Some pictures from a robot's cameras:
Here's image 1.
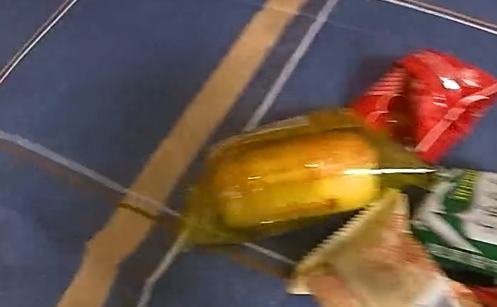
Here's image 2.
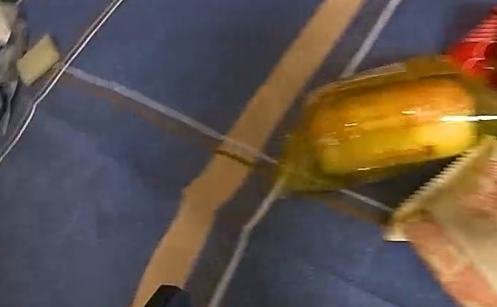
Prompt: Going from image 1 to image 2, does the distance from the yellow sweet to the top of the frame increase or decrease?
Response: Decrease.

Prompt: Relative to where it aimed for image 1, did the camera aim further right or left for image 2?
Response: Left.

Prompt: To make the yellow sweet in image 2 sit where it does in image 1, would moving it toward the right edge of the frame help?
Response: No.

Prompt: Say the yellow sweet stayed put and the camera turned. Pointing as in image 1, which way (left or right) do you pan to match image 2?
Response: Left.

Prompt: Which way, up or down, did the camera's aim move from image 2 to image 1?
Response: Up.

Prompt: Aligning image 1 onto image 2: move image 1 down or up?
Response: Up.

